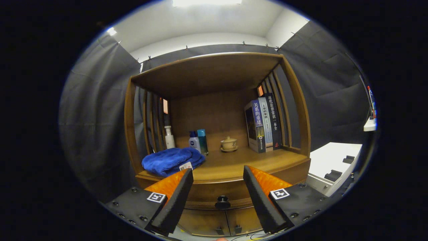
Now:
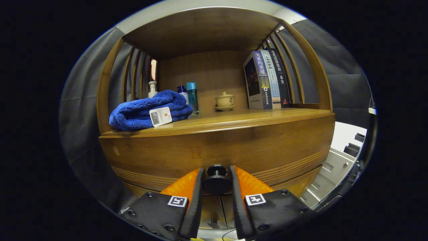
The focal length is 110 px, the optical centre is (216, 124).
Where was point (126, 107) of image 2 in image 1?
[165, 167]
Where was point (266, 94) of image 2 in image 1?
[261, 142]
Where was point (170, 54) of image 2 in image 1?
[179, 96]
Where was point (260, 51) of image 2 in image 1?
[258, 99]
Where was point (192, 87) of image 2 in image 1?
[202, 134]
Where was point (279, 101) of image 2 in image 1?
[272, 145]
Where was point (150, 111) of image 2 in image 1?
[180, 167]
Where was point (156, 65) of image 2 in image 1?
[167, 104]
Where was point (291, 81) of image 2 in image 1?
[283, 125]
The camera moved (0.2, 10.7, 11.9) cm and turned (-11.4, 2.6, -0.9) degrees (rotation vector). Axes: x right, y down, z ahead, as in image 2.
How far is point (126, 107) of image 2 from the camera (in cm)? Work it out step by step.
Match in image 1: (165, 167)
Lens distortion: too large to triangulate
Estimated depth ≈ 13.2 cm
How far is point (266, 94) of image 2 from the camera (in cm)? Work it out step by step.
Match in image 1: (261, 142)
Lens distortion: too large to triangulate
Estimated depth ≈ 31.6 cm
